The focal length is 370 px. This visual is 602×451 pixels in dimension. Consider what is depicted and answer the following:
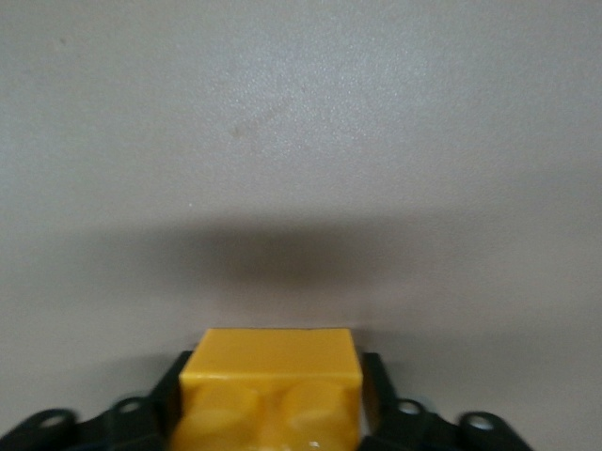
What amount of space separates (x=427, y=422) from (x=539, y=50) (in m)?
0.141

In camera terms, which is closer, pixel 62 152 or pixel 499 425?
pixel 499 425

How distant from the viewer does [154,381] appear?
160 mm

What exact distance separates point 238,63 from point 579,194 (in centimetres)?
14.7

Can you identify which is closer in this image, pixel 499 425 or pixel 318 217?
pixel 499 425

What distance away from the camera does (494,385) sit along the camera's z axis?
163 millimetres

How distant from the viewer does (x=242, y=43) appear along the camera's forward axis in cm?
13.7

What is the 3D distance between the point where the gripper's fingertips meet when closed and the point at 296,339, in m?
0.027

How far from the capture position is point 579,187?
5.84 inches

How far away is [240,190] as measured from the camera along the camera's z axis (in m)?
0.147

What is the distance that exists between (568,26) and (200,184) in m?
0.154

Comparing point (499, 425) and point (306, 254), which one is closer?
point (499, 425)

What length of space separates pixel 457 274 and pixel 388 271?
0.029 m

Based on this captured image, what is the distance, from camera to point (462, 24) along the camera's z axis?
138 mm

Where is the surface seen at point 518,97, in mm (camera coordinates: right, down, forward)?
(85, -52, 142)

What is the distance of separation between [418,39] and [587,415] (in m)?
0.181

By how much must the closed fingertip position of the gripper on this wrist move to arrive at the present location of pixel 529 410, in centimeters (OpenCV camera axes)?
(11.3, 2.0, 0.0)

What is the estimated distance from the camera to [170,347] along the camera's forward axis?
0.157m

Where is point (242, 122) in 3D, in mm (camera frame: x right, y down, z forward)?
(-24, -42, 142)

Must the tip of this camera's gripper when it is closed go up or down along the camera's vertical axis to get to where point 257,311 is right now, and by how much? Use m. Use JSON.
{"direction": "up", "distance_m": 0.027}

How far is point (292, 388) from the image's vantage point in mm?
121

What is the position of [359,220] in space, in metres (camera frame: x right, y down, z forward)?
(0.023, -0.004, 0.149)

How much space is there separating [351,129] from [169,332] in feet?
0.374

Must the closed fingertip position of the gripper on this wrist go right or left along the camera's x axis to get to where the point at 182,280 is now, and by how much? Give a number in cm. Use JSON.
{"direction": "left", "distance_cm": 4.1}

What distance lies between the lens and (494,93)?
142mm
